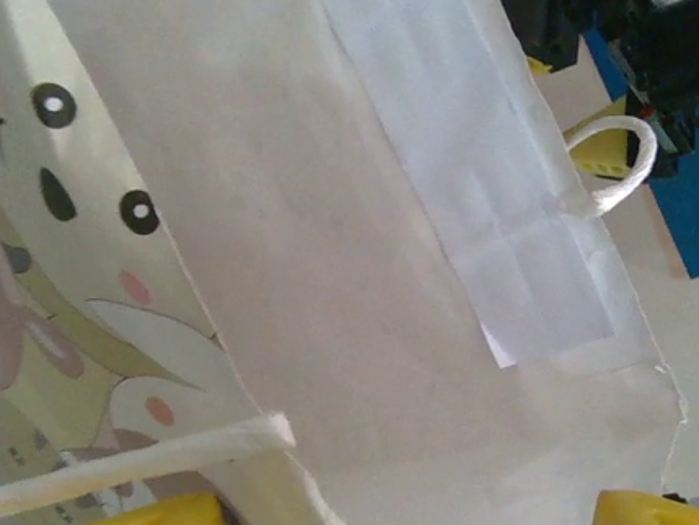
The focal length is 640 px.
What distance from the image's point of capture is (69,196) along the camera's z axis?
0.083 meters

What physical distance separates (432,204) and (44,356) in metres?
0.127

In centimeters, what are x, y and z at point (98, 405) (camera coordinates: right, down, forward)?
(-3.8, 2.2, 10.0)

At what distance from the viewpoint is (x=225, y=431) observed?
0.081 m

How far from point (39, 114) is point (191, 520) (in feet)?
0.178

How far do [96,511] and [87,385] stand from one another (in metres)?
0.035

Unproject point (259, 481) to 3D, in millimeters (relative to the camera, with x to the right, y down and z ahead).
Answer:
(-12, 29, 85)

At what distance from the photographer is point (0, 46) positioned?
82 millimetres

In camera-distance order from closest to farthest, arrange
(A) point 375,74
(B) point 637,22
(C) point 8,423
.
(C) point 8,423 → (A) point 375,74 → (B) point 637,22

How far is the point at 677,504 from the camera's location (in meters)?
0.079

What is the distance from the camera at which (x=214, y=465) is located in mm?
89

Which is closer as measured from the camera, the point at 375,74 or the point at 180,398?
the point at 180,398

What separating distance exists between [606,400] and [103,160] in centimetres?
16.6

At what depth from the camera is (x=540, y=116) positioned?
173 mm

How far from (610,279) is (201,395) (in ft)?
0.435

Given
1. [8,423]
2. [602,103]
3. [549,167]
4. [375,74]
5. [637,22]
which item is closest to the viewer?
[8,423]

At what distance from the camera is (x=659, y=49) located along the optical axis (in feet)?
1.072

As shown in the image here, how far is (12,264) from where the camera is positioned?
0.324ft

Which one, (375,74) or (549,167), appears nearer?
(549,167)

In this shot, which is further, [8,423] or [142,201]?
[8,423]

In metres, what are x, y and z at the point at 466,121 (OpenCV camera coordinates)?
(0.034, -0.041, 0.184)

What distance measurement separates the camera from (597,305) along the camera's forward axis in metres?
0.181

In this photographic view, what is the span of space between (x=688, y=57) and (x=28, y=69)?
329 millimetres
